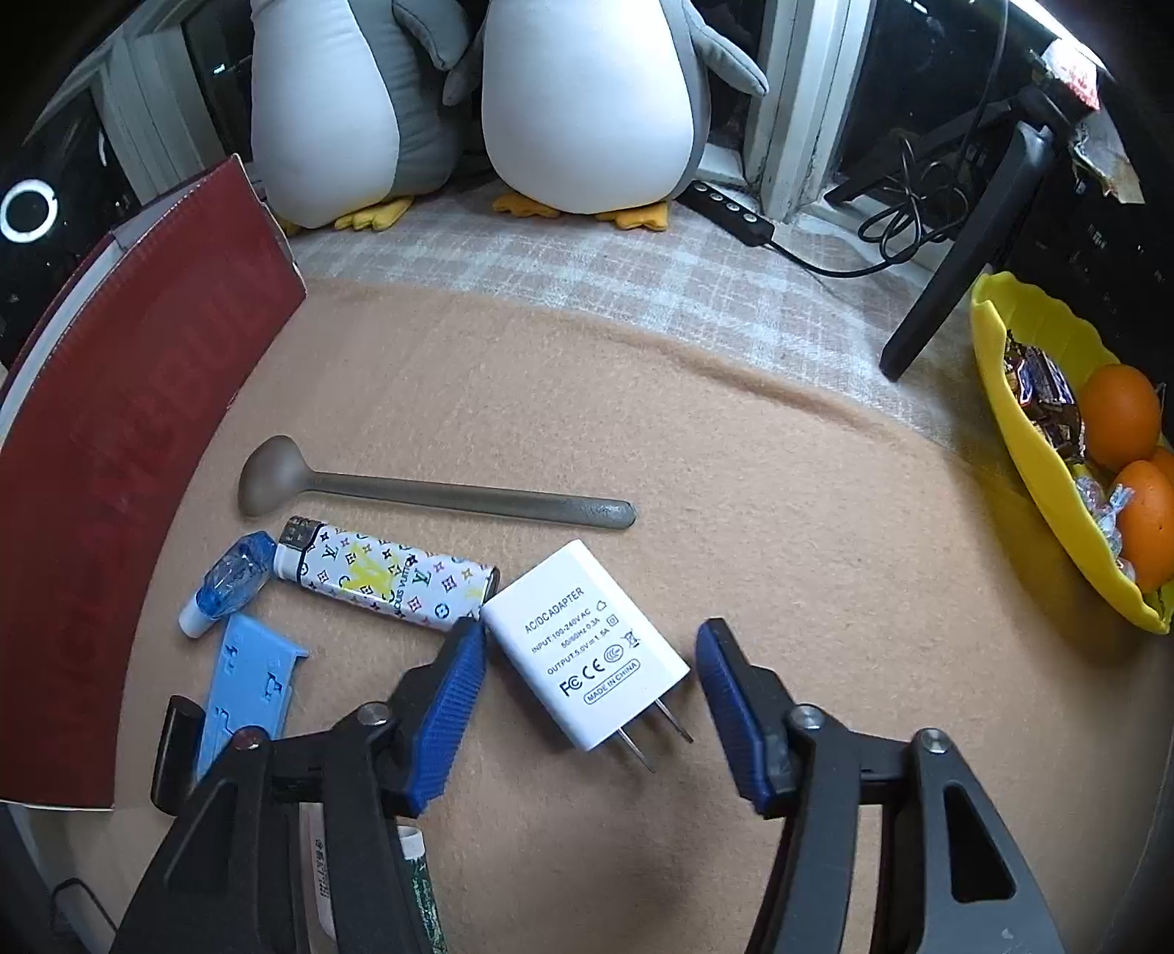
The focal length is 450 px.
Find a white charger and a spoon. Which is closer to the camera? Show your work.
White charger: pixel (588, 654), depth ≈ 10.9 cm
Spoon: pixel (275, 472), depth ≈ 15.1 cm
Compare the depths: 10.9 < 15.1
Answer: white charger
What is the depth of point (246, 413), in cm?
17.2
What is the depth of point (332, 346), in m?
0.187
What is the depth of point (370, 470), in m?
0.158
